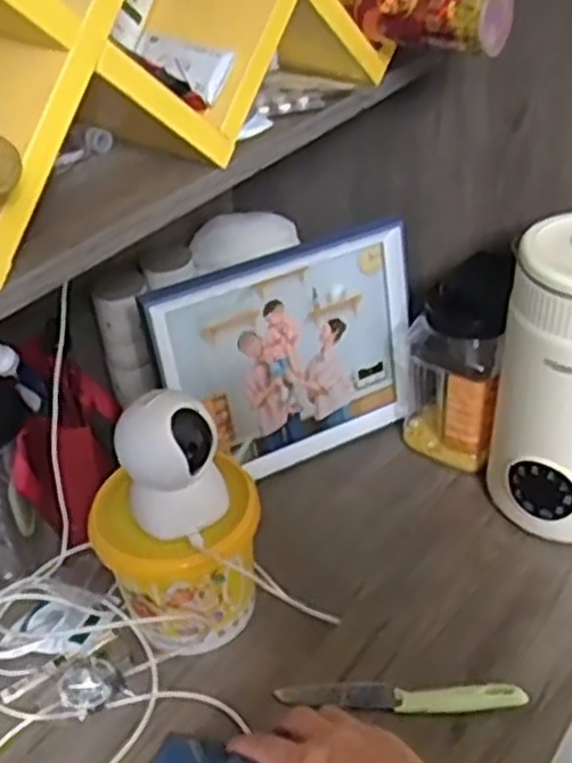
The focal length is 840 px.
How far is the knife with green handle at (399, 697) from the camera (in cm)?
66.1
